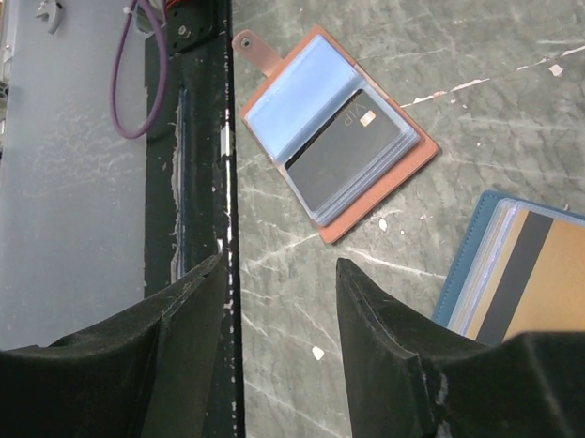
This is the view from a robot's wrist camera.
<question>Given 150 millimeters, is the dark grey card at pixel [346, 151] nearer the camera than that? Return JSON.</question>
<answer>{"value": false}</answer>
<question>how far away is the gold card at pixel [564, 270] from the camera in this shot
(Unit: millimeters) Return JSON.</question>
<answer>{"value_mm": 215}</answer>
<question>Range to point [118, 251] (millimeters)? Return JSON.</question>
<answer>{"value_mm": 452}</answer>
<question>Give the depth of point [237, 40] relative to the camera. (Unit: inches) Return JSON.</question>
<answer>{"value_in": 16}</answer>
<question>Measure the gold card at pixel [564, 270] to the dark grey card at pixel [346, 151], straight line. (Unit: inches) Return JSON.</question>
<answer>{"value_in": 6}</answer>
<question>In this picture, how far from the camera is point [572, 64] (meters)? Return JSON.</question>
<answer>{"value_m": 0.24}</answer>
